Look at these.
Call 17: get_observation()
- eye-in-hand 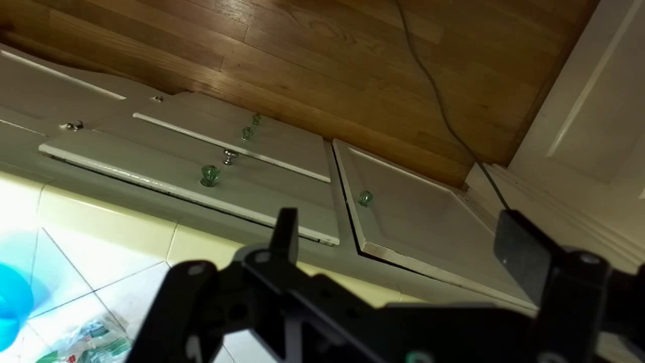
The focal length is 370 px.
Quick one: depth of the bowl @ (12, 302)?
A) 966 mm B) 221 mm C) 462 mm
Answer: C
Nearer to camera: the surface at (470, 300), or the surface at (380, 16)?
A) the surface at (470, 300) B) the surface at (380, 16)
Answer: A
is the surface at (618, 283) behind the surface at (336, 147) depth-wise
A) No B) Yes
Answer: A
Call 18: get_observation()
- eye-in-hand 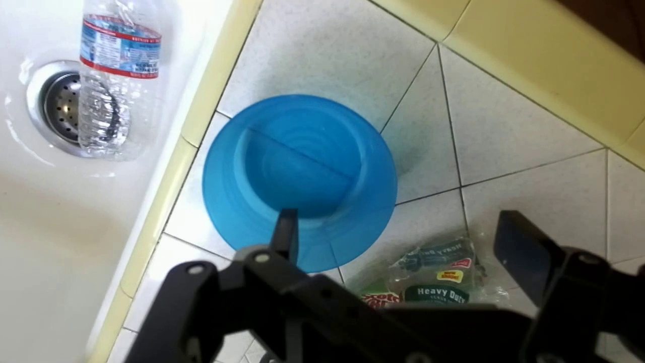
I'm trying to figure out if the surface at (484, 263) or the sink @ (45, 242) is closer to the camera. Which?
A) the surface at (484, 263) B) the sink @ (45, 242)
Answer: A
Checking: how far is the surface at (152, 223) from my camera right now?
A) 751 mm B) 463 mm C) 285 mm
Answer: C
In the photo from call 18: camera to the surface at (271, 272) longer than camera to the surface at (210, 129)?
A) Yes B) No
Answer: B
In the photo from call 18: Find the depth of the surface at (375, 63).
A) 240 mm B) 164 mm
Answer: A
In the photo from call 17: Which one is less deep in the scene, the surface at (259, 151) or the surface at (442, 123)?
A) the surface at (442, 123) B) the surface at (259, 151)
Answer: B
